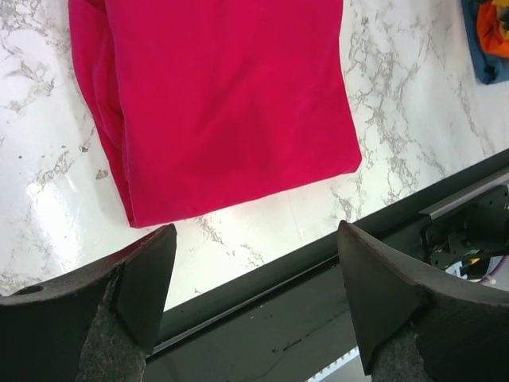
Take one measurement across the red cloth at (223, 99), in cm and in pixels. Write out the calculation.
Real size: about 24.9 cm
Edges: (93, 114), (344, 86)
Size in the image = sqrt((344 - 93)^2 + (114 - 86)^2) = 253 px
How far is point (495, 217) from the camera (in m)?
0.417
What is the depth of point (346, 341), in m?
0.384
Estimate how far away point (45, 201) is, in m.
0.250
